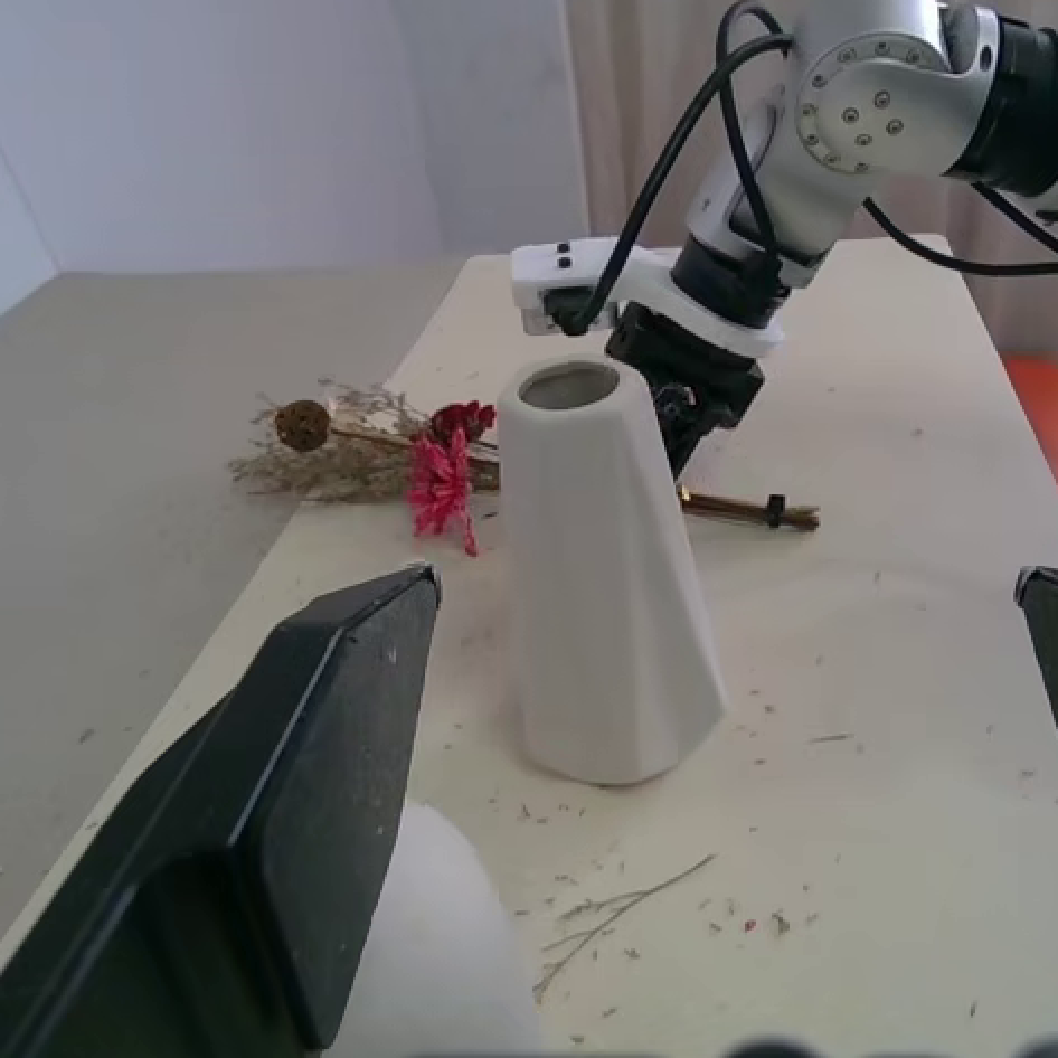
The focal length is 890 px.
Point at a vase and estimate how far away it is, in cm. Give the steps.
Pixel: (618, 663)
Endpoints: (512, 578), (692, 561)
Apparent size = √((692 - 512)² + (578 - 561)²) = 181 px
Real size ≈ 5.6 cm
Distance from the camera = focal length · real size / apparent size = 890 · 5.6 / 181 = 27.5 cm
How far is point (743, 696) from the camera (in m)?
0.339
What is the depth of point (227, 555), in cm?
44.6
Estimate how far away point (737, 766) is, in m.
0.314
